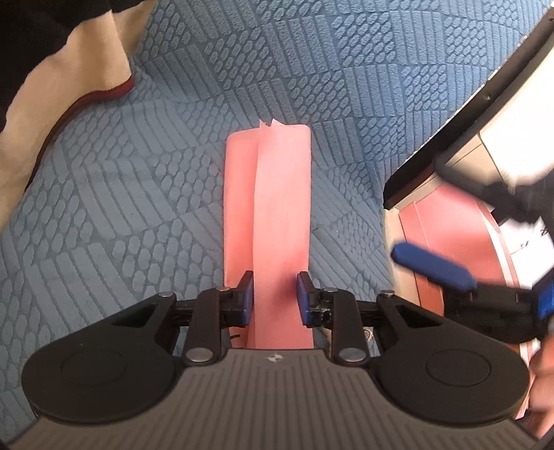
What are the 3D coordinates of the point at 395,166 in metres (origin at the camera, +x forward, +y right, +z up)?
(0.344, 0.174, 0.072)

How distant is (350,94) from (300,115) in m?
0.066

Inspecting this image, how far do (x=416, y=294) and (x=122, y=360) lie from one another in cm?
37.1

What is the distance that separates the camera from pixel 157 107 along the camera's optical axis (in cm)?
22.4

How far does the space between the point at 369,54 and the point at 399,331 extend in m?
0.277

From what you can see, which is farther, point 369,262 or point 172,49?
point 369,262

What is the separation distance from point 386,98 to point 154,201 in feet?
0.899

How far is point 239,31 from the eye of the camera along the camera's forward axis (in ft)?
0.700

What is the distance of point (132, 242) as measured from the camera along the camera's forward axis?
0.157 metres

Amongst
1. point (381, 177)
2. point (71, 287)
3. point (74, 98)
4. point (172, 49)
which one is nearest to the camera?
point (71, 287)

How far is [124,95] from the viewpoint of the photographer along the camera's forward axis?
204mm

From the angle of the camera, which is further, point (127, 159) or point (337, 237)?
point (337, 237)

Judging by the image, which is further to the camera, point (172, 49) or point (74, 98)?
point (172, 49)

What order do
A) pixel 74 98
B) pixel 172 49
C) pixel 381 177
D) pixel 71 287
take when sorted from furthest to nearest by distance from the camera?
pixel 381 177
pixel 172 49
pixel 74 98
pixel 71 287

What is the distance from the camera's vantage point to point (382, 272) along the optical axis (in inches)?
11.71

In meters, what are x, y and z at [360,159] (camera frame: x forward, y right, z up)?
(0.335, 0.115, 0.077)

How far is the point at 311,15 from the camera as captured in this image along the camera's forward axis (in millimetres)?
202

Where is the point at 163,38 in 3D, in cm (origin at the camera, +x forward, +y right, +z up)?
(20.5, -11.9, 18.7)

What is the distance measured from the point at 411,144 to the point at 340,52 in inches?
6.42

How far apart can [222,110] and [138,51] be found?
126 millimetres

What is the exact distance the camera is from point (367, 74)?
250 mm

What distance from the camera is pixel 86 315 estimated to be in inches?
4.55

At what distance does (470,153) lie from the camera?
314 millimetres
